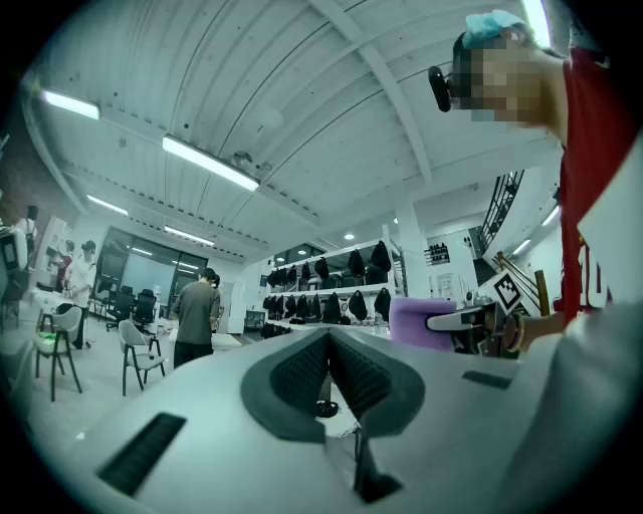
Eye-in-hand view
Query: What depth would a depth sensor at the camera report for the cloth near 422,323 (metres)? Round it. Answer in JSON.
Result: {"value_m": 0.2}
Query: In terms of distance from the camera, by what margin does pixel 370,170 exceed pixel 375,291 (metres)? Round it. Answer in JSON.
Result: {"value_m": 0.5}
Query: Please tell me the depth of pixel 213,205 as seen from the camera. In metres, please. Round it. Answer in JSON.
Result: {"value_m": 2.4}
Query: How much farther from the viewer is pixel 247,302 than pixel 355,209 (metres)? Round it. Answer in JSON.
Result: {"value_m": 2.2}
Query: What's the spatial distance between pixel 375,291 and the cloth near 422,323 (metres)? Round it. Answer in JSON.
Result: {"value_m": 1.2}
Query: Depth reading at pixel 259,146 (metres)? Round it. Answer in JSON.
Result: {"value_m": 1.5}
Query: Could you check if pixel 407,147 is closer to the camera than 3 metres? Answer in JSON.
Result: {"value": true}
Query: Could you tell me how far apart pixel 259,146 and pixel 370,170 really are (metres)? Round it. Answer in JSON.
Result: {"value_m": 1.4}
